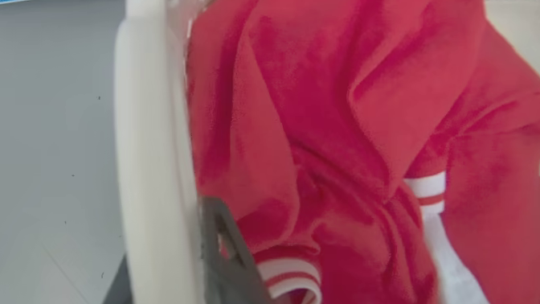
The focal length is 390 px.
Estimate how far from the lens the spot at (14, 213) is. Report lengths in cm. 20.9
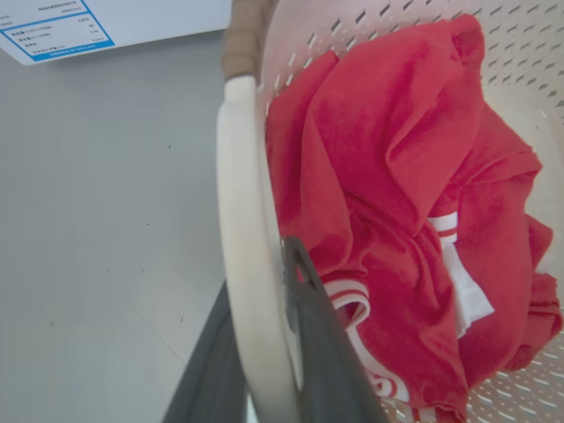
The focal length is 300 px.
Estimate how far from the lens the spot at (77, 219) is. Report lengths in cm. 22.4
